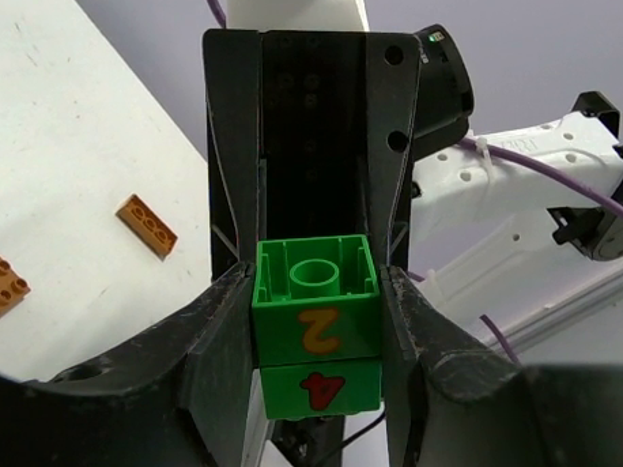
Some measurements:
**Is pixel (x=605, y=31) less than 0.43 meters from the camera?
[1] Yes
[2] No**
2

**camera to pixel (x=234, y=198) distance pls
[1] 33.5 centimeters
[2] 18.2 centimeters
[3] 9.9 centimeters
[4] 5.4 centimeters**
2

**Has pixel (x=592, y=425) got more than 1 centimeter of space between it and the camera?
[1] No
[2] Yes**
2

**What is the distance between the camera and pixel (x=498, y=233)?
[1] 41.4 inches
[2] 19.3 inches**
2

